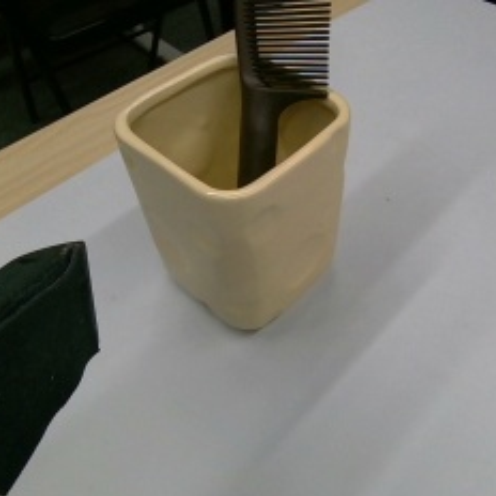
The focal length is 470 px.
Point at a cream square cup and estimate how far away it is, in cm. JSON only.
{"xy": [246, 240], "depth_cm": 18.6}
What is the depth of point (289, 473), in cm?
21.3
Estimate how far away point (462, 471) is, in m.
0.213
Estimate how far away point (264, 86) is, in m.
0.210
